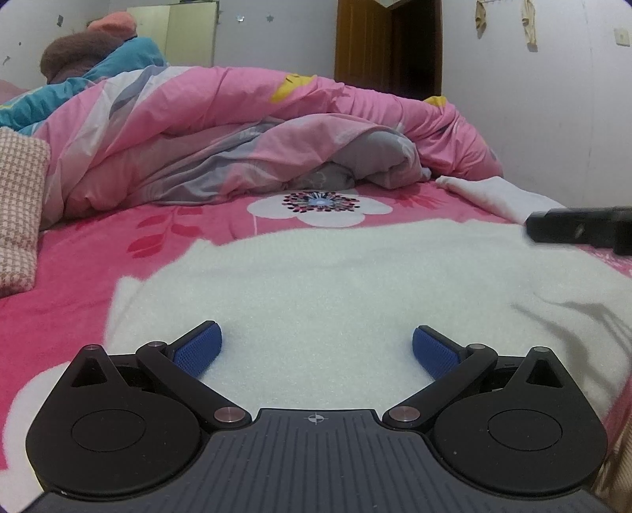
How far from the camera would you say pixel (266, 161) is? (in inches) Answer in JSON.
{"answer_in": 20.4}

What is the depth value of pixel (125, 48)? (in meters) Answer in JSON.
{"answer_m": 0.458}

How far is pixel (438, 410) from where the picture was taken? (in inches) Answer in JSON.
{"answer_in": 2.4}

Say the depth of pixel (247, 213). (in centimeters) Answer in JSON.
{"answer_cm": 45.7}

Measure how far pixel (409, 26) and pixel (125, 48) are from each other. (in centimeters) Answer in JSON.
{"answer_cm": 265.7}

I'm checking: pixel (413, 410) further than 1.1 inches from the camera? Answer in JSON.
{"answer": true}

